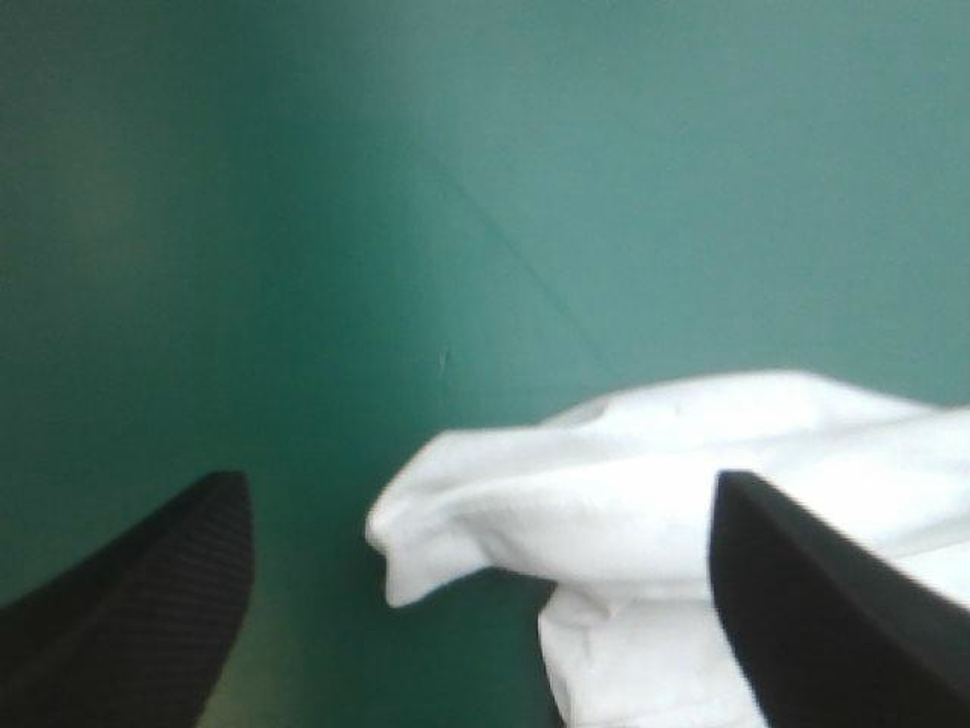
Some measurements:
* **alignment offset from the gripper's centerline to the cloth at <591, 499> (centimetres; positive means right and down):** +3, +5
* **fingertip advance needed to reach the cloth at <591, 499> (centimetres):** 8
